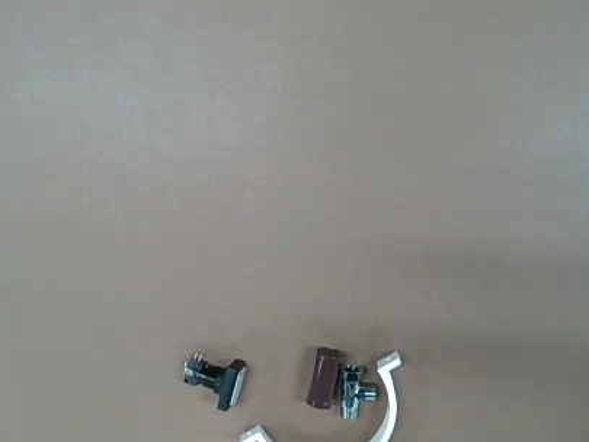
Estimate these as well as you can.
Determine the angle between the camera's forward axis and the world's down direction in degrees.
6
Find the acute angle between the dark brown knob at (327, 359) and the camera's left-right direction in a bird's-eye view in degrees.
77
